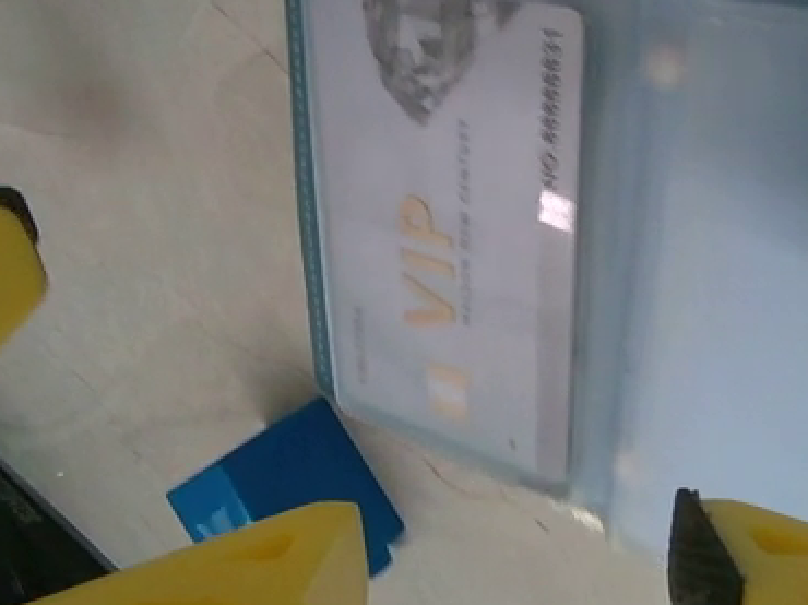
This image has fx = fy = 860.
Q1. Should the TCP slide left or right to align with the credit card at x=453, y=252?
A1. left

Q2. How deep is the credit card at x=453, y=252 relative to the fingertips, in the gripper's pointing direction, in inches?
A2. 2.6 inches

